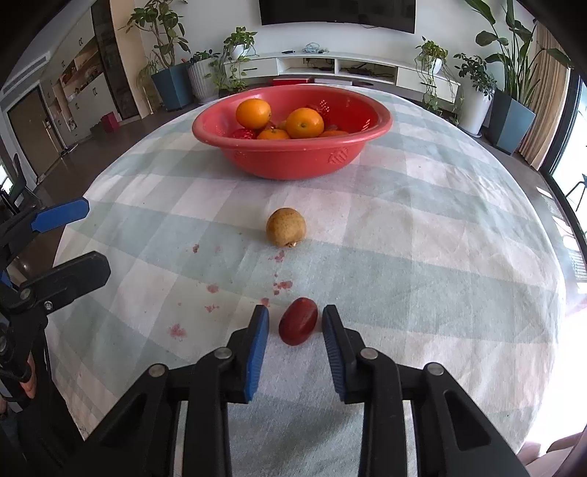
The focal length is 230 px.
**Question:** From what you can see, is the brown round fruit located at (286, 224) too wide to fit between fingers opened to 40 millimetres? Reply YES or NO.
**Answer:** NO

**Question:** For reaching the tomato located at (300, 317), does the brown round fruit located at (286, 224) go up or down in the picture?
**Answer:** down

**Question:** On the screen, to get to the red colander bowl located at (288, 159), which vertical direction does the tomato located at (300, 317) need to take?
**Answer:** up

